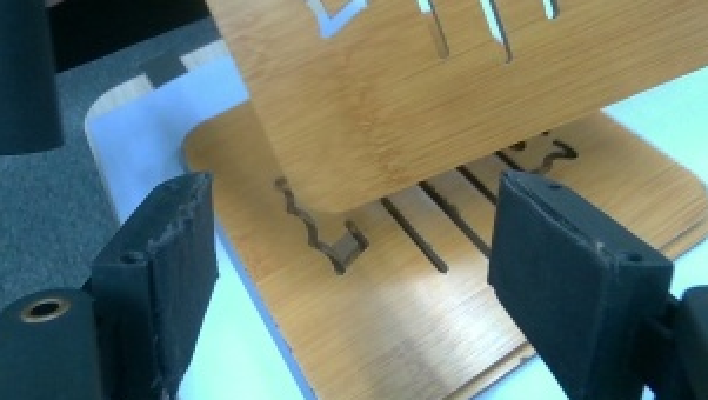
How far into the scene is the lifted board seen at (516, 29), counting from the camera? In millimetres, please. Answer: 142
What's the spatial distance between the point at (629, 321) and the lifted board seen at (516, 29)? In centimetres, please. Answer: 9.4
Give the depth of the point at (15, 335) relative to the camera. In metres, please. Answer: 0.058
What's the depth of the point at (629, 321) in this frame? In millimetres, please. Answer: 73
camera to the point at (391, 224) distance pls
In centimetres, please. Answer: 17.5
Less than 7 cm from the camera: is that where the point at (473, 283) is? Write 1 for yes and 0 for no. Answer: 0
